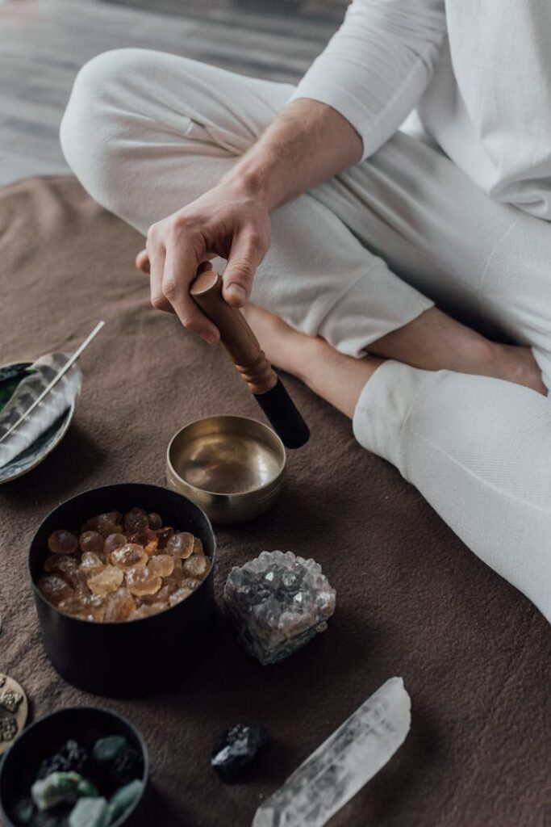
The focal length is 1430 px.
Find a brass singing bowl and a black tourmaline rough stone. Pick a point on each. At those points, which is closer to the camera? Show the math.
Brass singing bowl: at (227, 467), depth ~ 103.7 cm
Black tourmaline rough stone: at (237, 749), depth ~ 84.9 cm
Comparison: 84.9 < 103.7
Answer: black tourmaline rough stone
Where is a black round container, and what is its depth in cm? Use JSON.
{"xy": [130, 640], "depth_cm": 84.3}
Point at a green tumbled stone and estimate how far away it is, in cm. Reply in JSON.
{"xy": [56, 789], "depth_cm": 78.2}
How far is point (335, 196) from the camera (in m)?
1.11
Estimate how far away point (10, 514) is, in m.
1.01
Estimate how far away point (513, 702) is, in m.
0.90
